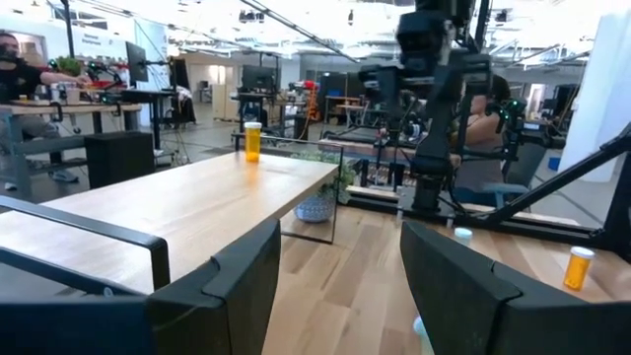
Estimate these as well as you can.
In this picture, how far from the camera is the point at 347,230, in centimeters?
Estimated at 64.3 cm.

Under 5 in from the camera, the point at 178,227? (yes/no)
No.

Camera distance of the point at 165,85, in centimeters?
About 429.5 cm from the camera.

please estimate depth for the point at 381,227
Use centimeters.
Close to 66.7 cm.

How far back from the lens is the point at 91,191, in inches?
Close to 13.0 in.

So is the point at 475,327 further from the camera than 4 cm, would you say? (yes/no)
Yes.

